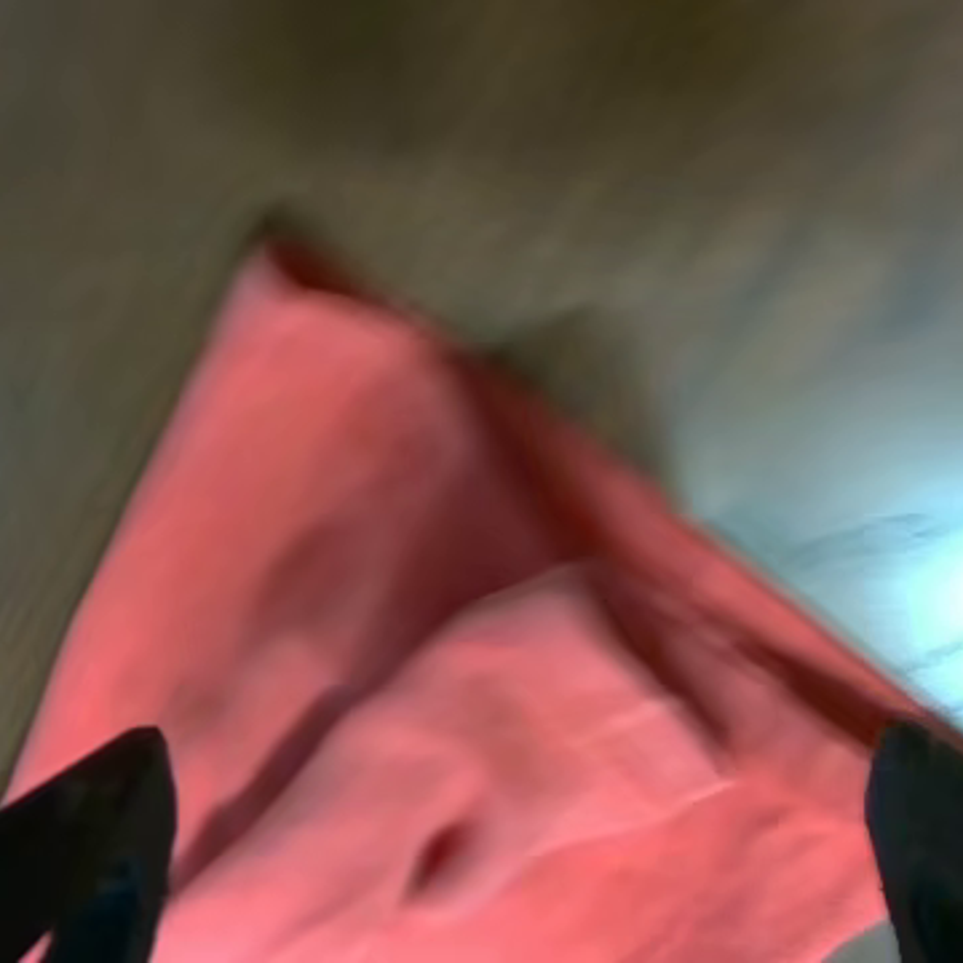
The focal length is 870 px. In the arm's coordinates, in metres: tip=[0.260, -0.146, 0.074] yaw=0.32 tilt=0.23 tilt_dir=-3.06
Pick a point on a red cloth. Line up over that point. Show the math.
Red cloth: at (512, 720)
Spot straight below the gripper: (613, 496)
Error right in the picture: about -0.019 m
Error up in the picture: about -0.053 m
Picture right, in the arm's axes = (cos(yaw), sin(yaw)) = (cos(0.32), sin(0.32)) = (0.949, 0.315)
Picture up, in the arm's axes = (-sin(yaw), cos(yaw)) = (-0.315, 0.949)
Move = error right * picture right + error up * picture up = -0.019 * (0.949, 0.315) + (-0.053) * (-0.315, 0.949) = (-0.001, -0.056) m
Goal = tip + move = (0.260, -0.146) + (-0.001, -0.056) = (0.259, -0.202) m
Distance to move = sqrt((-0.001)^2 + (-0.056)^2) = 0.056 m
Lined up before the move (within 0.02 m)? 0.056 >= 0.02, so no
